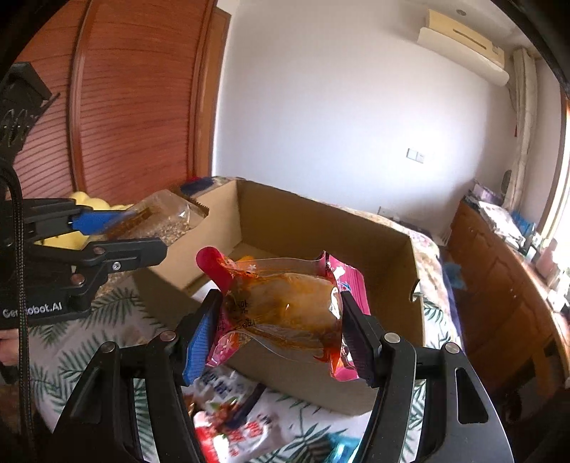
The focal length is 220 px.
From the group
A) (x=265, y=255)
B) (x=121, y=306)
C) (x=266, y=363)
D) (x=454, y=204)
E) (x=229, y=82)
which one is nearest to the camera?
(x=266, y=363)

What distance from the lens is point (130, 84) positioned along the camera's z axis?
0.582 meters

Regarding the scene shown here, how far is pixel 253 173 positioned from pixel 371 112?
129.9 centimetres

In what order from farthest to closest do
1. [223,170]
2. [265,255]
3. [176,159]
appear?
[223,170] → [176,159] → [265,255]

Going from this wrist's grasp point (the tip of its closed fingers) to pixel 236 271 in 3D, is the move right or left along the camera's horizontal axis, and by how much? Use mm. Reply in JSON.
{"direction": "left", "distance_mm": 22}

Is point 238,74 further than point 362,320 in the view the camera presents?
Yes

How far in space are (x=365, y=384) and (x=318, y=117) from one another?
1.964 metres

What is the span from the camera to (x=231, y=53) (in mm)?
1584

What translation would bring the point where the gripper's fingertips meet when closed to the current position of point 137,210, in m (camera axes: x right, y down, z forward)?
(-0.106, -0.056, 0.008)

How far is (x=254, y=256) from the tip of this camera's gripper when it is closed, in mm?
270

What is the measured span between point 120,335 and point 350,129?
77.15 inches

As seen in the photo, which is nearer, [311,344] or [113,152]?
[311,344]

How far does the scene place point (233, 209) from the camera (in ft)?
1.245

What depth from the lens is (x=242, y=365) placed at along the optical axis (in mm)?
192

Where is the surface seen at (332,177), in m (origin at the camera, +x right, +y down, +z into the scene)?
(0.490, -0.536, 1.926)

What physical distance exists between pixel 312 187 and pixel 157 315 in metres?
1.951

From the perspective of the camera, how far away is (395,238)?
0.978ft

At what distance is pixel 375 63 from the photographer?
1.265 m

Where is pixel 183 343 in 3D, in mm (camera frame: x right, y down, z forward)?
(-36, 40, 70)

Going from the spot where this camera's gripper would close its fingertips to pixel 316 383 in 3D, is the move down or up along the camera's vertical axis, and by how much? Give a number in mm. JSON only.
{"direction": "down", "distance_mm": 85}

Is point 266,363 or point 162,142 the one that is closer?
point 266,363

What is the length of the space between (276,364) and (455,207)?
2.220 meters

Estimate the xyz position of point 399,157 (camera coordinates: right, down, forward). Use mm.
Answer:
(1043, -677, 1605)

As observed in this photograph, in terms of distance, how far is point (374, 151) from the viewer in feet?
5.471

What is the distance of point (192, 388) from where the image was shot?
0.174 m

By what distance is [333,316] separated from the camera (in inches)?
3.58

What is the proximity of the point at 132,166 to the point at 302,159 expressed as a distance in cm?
149.5
